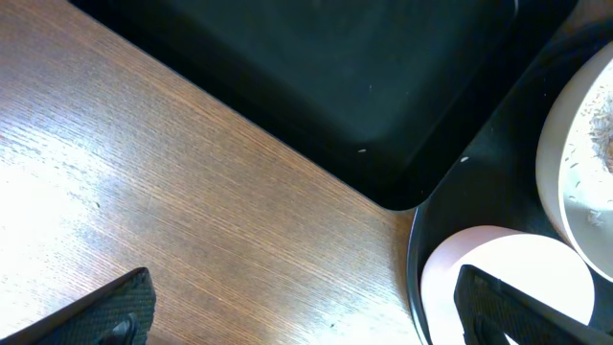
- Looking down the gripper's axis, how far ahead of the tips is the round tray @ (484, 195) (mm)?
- 150 mm
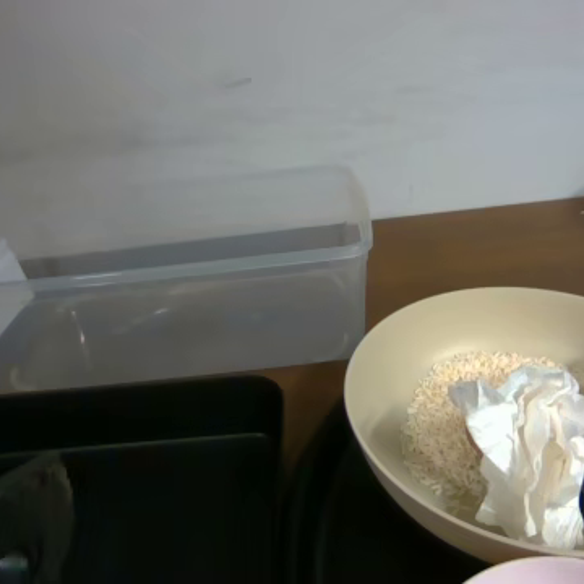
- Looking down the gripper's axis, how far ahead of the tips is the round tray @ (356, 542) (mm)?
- 114 mm
